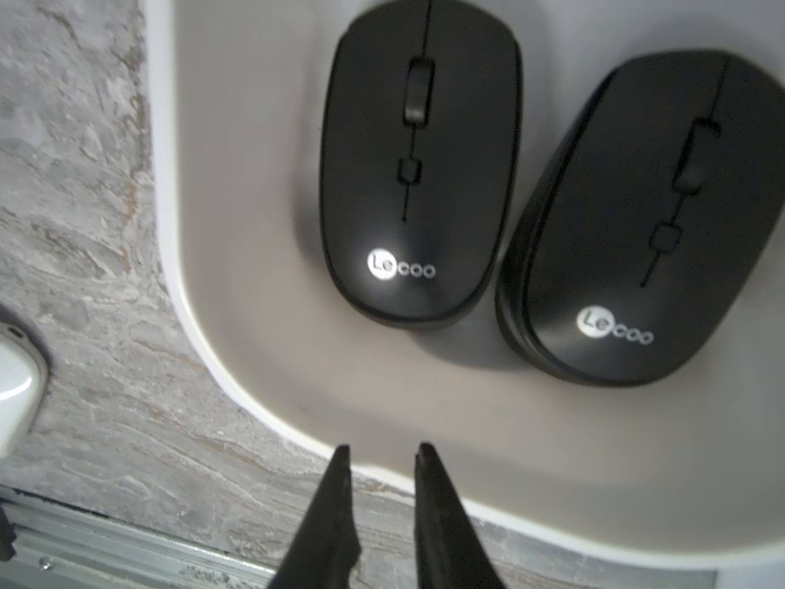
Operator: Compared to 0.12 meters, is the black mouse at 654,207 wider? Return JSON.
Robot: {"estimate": false}
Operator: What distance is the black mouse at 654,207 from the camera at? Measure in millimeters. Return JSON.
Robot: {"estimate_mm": 91}
